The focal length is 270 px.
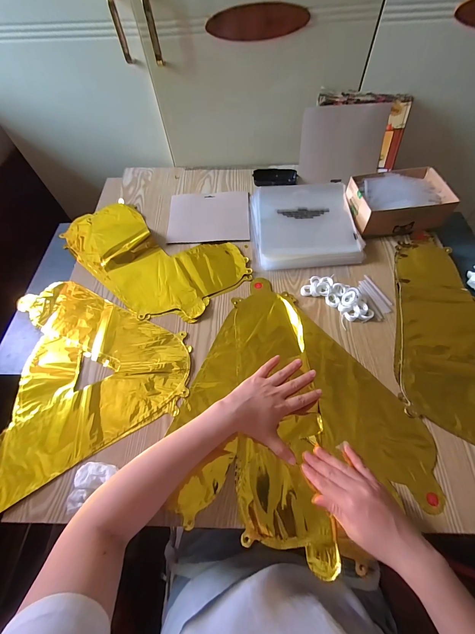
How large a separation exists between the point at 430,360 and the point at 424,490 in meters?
0.197

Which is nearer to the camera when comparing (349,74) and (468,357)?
(468,357)

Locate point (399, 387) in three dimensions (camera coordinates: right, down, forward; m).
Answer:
(0.263, 0.114, 0.430)

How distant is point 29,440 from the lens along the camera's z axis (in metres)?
0.421

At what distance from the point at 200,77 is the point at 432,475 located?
869mm

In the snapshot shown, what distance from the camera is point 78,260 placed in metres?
0.614

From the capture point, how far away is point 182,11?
0.510 meters

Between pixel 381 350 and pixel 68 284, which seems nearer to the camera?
pixel 381 350

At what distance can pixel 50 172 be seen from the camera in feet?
3.050

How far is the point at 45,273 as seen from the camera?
635 mm

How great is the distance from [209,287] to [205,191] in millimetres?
322

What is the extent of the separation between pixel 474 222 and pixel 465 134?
0.576 metres

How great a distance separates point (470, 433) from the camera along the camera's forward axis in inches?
15.83

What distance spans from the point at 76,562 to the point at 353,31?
0.946 metres

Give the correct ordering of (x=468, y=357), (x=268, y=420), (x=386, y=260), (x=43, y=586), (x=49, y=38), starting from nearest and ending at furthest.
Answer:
(x=43, y=586), (x=268, y=420), (x=468, y=357), (x=386, y=260), (x=49, y=38)

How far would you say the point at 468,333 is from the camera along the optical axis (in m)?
0.465

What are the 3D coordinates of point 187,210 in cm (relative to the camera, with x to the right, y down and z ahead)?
(-12.7, -26.6, 66.7)

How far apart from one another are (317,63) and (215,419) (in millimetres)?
742

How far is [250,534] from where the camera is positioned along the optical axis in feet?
1.130

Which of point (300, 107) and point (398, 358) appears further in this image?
point (300, 107)

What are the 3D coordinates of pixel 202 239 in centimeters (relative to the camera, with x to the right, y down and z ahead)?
(-8.5, -18.8, 64.0)

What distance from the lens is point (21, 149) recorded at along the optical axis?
84.4cm

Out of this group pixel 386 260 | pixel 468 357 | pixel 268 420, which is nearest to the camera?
pixel 268 420
